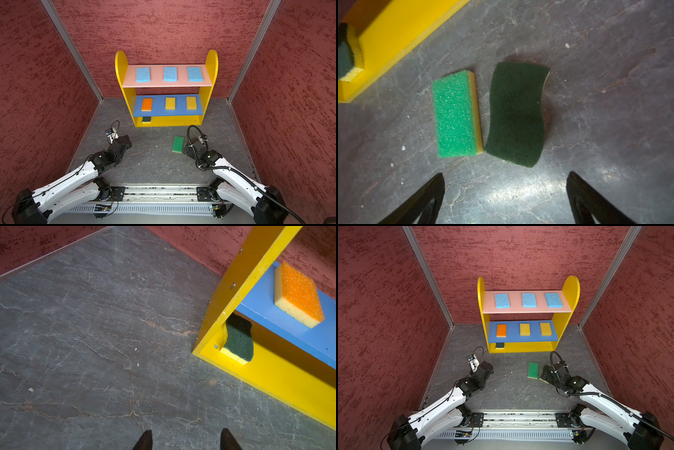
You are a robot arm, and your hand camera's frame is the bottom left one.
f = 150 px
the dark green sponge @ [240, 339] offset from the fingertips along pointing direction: 25 centimeters.
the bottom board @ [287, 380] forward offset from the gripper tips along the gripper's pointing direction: 23 centimeters.
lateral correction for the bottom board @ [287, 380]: Right by 25 centimeters.
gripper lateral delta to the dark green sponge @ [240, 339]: Right by 12 centimeters.
